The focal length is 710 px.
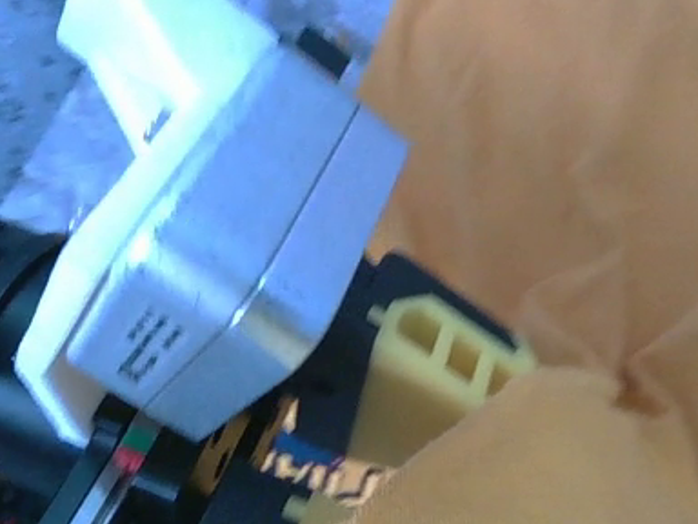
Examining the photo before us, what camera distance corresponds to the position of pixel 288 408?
0.182 m

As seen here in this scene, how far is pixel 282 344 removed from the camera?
8.9cm

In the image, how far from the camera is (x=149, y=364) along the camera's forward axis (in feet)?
0.329

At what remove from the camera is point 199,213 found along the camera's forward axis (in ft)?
0.269

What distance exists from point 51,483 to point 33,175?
1.812 feet

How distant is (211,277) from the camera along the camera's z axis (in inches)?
3.28

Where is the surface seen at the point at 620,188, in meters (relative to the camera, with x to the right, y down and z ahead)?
(0.110, -0.029, 0.292)

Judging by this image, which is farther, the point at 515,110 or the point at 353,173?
the point at 515,110

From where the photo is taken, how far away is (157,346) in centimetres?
9.6

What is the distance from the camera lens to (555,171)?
0.314 meters

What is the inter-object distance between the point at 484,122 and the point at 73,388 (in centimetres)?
26.9

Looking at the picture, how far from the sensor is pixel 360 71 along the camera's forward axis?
41.4 cm

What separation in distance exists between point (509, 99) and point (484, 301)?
0.329 ft

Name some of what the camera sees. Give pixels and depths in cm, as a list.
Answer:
- shirt (658, 157): 28.7 cm

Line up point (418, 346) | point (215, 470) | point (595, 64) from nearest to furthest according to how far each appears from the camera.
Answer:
point (215, 470)
point (418, 346)
point (595, 64)

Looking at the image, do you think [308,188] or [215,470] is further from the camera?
[215,470]

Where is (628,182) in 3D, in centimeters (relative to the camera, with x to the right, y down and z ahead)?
(11.2, -3.1, 29.1)

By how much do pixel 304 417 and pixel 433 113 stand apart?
22.7 cm
